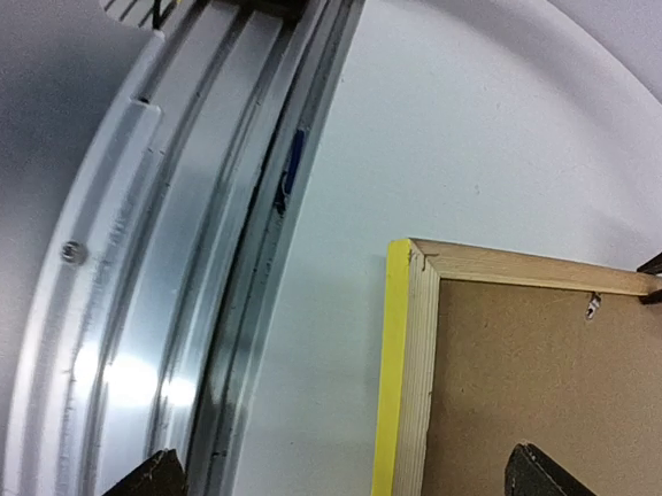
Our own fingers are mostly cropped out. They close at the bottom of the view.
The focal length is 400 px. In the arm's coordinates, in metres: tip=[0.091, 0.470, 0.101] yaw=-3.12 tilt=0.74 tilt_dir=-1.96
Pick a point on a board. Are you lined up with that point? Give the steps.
Board: at (498, 362)
Going straight down, the gripper lands at: (274, 420)
Offset right in the image ~ 0.103 m
Offset up in the image ~ 0.026 m
Image right, in the arm's axes = (cos(yaw), sin(yaw)) = (cos(-3.12), sin(-3.12)) = (-1.000, -0.022)
Image up, in the arm's axes = (-sin(yaw), cos(yaw)) = (0.022, -1.000)
Move = offset right * image right + offset up * image up = 0.103 * (-1.000, -0.022) + 0.026 * (0.022, -1.000) = (-0.102, -0.028) m
Goal = tip + move = (0.091, 0.470) + (-0.102, -0.028) = (-0.011, 0.442) m
Distance to move = sqrt((-0.102)**2 + (-0.028)**2) = 0.106 m
Lined up (within 0.02 m)? 0.106 >= 0.02, so no
